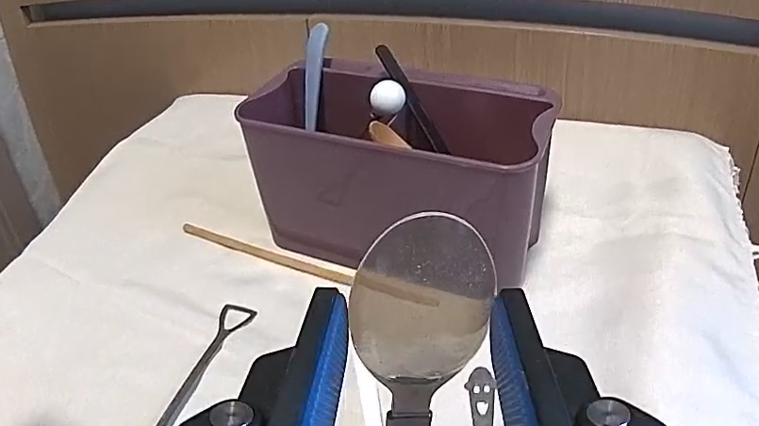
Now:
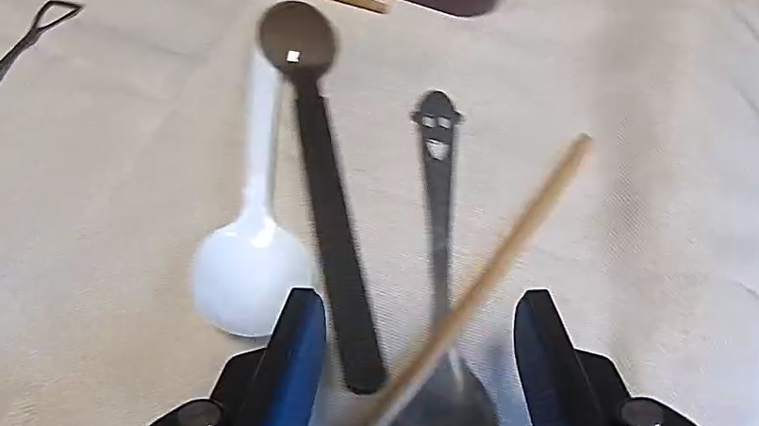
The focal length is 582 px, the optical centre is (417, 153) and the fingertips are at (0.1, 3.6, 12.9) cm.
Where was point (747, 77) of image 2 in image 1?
[709, 316]
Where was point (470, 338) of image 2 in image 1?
out of view
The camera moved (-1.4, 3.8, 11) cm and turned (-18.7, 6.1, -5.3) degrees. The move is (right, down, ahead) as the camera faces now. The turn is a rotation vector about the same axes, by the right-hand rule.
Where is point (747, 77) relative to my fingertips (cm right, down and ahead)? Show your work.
Match in image 1: (709, 316)
Lens distortion: large, but it mostly cancels out here
Corrected for the turn = (709, 316) rotated by (18.7, -6.1, 5.3) degrees = (619, 140)
Shift in x = 619 − 747 = -128 px
Pixels from centre = 619 − 417 = 202 px
Depth = (focal length × move right − pixels from centre × move ahead) / shift = (582 × (-1.4) − 202 × 11) / (-128) = (-814.8 − 2222) / (-128) = -3036.8 / (-128) = 23.7 cm
Right of the camera ≈ 15.3 cm
Down from the camera ≈ -3.5 cm
From the fingertips = (right, down, depth) − fingertips = (15.3, -3.5, 23.7) − (0.1, 3.6, 12.9) = (15.2, -7.1, 10.8) cm
Between the fingers? no
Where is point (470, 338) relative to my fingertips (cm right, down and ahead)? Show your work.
Match in image 1: out of view, so can't triangulate
Depth ≈ 15.8 cm
Right of the camera ≈ 1.5 cm
Down from the camera ≈ 5.2 cm
From the fingertips = (right, down, depth) − fingertips = (1.5, 5.2, 15.8) − (0.1, 3.6, 12.9) = (1.4, 1.6, 2.9) cm
Between the fingers? no
